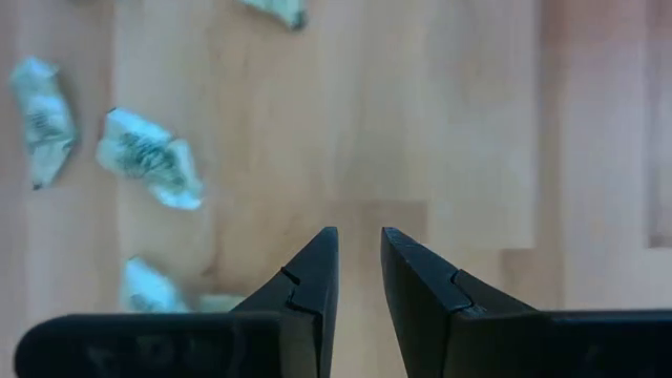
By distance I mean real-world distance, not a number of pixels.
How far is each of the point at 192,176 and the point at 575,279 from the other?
15.8cm

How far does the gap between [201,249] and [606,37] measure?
18.2 centimetres

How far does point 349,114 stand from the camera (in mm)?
138

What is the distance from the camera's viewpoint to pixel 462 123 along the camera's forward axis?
13.5 centimetres

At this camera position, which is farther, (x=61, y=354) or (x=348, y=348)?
(x=348, y=348)

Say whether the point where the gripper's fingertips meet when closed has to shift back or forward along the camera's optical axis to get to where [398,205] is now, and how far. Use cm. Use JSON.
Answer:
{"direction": "forward", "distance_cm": 2.9}

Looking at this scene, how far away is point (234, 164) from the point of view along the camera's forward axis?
0.142m

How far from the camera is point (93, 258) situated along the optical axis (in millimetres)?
147

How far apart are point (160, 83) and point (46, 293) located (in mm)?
105

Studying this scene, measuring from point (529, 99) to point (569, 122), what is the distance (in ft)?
0.058

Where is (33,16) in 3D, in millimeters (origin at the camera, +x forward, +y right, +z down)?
(147, -130, -74)

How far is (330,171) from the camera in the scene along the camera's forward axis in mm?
139

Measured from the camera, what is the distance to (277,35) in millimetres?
140

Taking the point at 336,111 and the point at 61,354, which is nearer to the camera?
the point at 61,354

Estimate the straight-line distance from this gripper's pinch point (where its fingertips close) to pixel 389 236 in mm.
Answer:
10

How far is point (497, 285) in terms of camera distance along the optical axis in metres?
0.136

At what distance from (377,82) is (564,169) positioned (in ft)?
0.265

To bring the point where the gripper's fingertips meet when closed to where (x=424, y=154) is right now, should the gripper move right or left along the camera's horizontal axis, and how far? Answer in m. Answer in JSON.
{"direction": "right", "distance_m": 0.026}

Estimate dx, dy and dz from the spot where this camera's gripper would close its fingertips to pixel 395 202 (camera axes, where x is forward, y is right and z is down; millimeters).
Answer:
(29, 14, -13)

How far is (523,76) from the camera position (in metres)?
0.133

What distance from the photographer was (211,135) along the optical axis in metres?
0.142

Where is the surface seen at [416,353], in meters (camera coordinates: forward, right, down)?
(0.079, 0.019, 0.038)

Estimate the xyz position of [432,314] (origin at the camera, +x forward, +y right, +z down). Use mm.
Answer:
(70, 20, 26)

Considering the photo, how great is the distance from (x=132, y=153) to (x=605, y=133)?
0.608 feet
